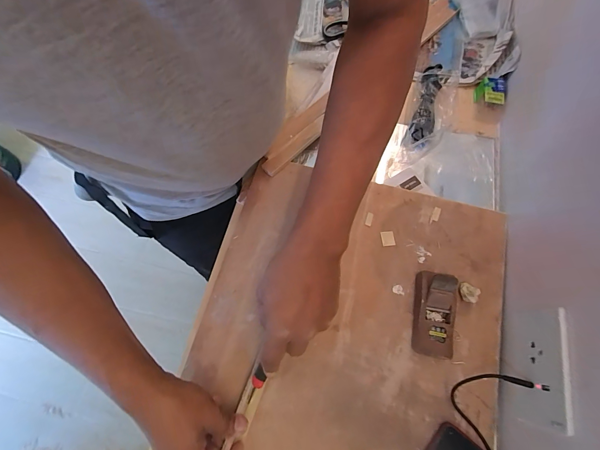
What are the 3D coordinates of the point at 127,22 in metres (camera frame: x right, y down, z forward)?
(-0.099, -0.117, 0.176)

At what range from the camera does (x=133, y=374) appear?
0.286 m

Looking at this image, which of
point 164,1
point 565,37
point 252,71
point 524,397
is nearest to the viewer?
point 164,1

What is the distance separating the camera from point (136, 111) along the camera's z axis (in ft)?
0.731

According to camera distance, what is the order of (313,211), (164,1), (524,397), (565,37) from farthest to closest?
(565,37), (524,397), (313,211), (164,1)

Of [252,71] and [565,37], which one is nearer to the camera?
[252,71]

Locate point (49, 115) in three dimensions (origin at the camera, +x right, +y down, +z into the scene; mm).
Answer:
(-158, -69, 193)

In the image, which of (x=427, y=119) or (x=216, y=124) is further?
(x=427, y=119)

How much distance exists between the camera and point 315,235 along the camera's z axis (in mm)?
291

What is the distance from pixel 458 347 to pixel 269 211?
32.5cm

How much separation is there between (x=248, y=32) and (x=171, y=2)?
0.065 metres

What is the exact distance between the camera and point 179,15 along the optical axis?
18.1 centimetres

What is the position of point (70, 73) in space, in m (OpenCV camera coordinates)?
(-0.134, -0.089, 0.178)

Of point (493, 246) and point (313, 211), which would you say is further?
point (493, 246)

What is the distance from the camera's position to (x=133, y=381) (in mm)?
283

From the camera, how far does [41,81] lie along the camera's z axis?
17.4 cm

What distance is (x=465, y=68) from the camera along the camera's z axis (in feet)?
1.941

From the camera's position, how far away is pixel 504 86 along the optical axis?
1.781 ft

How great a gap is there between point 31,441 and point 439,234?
1523 millimetres

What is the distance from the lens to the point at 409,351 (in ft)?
1.313

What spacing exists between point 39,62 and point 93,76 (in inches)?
1.00

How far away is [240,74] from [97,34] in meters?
0.103

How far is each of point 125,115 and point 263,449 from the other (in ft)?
1.276
